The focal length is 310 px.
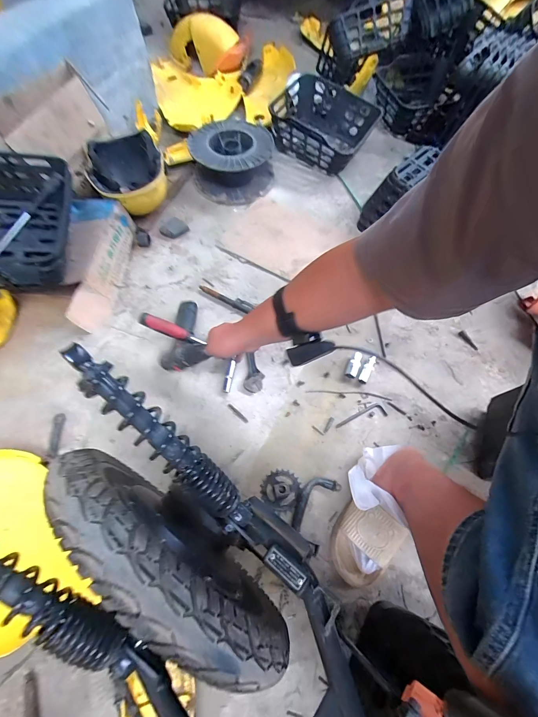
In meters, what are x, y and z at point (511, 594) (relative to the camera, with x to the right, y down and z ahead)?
(0.194, 0.189, 0.235)

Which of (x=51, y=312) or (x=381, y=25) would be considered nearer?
(x=51, y=312)

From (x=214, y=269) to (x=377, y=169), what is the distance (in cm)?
72.4

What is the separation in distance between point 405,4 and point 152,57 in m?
0.93

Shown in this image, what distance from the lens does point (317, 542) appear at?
2.011 feet

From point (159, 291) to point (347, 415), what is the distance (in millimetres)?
595

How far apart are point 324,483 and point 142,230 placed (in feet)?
2.85

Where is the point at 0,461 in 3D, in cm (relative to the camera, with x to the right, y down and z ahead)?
(-53.8, 20.9, 61.1)

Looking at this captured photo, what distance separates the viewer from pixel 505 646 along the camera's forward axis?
208mm

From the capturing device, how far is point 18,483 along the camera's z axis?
1.994 ft

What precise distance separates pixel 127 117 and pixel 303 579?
1486 mm

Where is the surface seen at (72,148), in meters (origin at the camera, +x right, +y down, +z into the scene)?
(-0.552, -0.586, 0.921)

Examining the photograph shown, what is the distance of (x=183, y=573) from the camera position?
0.886 ft

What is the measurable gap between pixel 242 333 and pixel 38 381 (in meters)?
0.56

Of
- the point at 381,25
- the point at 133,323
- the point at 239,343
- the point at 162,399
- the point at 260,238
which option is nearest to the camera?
the point at 239,343

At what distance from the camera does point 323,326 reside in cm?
44.5

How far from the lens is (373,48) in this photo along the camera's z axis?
4.017ft

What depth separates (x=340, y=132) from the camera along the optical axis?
1.17 m

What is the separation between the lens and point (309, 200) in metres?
1.06

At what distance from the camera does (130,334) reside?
0.81m

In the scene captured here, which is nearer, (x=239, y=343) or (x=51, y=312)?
(x=239, y=343)

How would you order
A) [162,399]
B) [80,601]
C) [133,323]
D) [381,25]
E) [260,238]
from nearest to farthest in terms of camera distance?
[80,601]
[162,399]
[133,323]
[260,238]
[381,25]

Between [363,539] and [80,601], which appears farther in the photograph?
[363,539]
